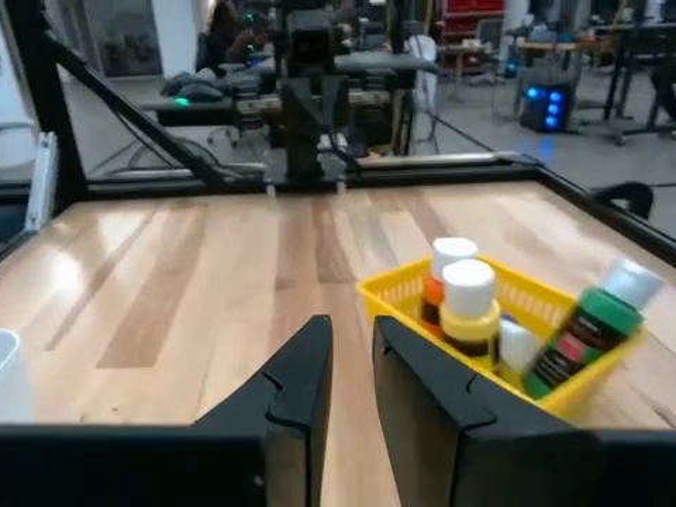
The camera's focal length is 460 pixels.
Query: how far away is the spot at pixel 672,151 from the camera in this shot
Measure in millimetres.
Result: It's roughly 3956 millimetres from the lens.
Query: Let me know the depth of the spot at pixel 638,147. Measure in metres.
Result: That's 4.116 metres.
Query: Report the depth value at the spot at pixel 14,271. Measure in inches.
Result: Its depth is about 19.1 inches.
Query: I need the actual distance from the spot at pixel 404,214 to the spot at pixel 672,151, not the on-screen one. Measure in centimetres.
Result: ~436.5 centimetres
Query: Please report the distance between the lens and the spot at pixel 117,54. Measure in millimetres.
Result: Looks like 5015 millimetres.
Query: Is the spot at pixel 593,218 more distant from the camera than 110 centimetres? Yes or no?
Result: no
